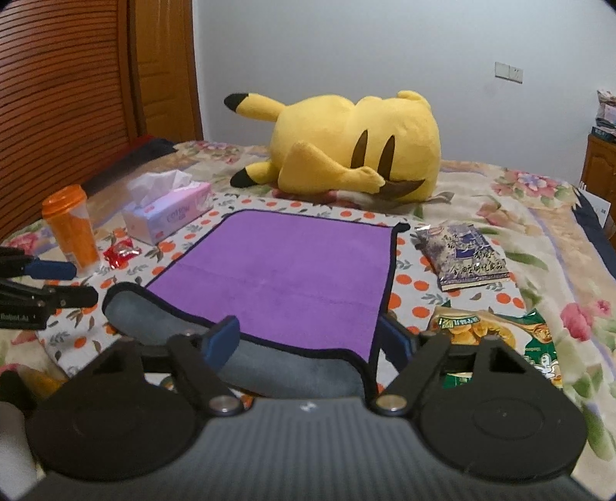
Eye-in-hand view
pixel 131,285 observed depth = 10.6 in
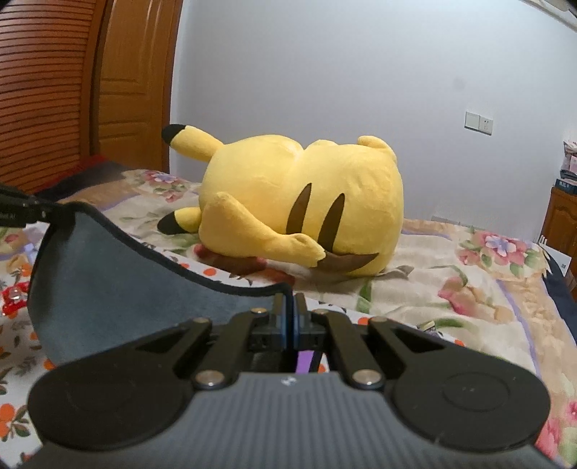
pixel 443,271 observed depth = 18.7 in
